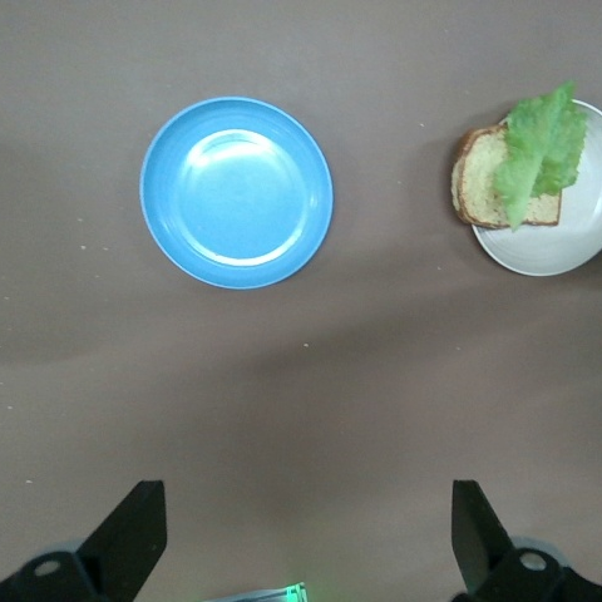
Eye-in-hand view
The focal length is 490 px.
forward reach from the jaw tips to the blue plate near (235, 184): 15 inches.
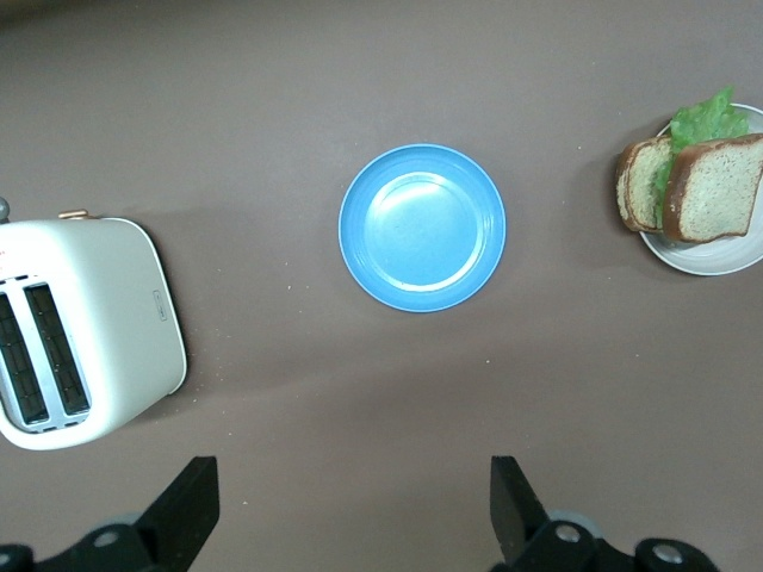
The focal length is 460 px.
forward reach from the jaw tips to the toaster near (93, 352): 11 inches.
